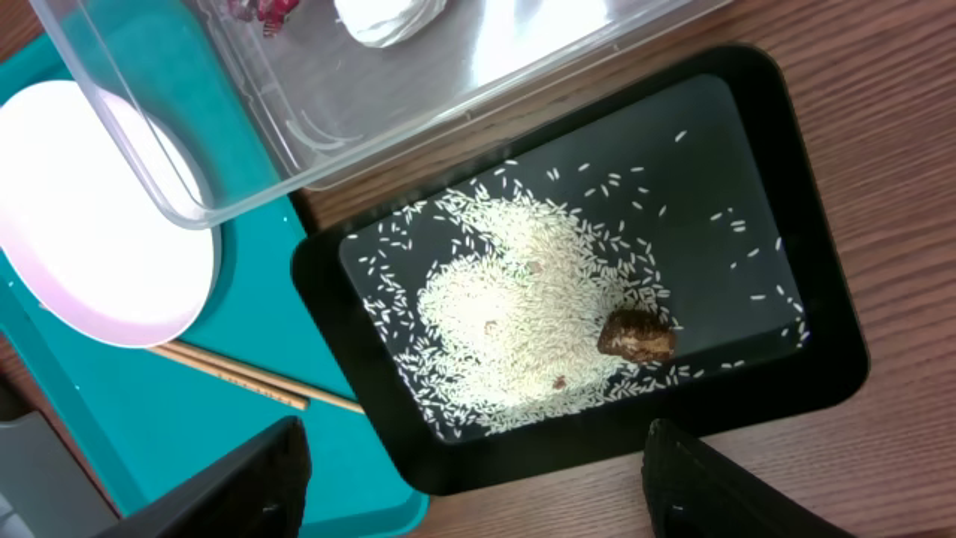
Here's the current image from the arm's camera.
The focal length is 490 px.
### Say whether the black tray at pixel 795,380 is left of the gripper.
No.

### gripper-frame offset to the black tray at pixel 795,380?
Right by 17.7 cm / down by 9.7 cm / forward by 14.6 cm.

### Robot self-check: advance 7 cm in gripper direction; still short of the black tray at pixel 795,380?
Yes.

